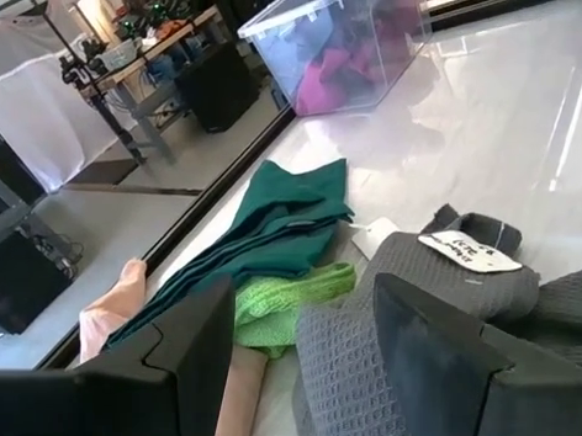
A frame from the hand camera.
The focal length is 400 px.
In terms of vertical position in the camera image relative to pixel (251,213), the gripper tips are further down.
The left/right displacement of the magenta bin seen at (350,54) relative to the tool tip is 3 inches to the right.
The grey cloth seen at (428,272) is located 5 inches from the end effector's fingertips.
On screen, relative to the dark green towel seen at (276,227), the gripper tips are lower.
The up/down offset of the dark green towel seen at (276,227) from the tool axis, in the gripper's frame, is 2 inches down.
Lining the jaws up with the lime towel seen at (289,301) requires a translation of 0 inches to the left and 3 inches down.
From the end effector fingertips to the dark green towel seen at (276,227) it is 8 inches.
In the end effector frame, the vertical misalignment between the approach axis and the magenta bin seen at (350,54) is 3 inches up.
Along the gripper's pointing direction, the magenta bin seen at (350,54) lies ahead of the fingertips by 17 inches.
